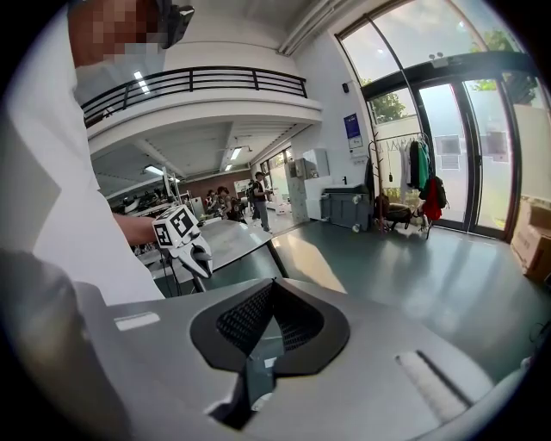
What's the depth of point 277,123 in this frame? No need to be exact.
10 feet or so.

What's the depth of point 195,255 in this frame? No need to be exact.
1 foot or so.

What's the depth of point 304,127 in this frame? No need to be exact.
10 feet or so.

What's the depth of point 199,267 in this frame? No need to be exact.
1 foot or so.

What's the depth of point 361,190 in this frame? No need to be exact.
7 feet or so.

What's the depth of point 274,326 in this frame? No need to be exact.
3 feet or so.

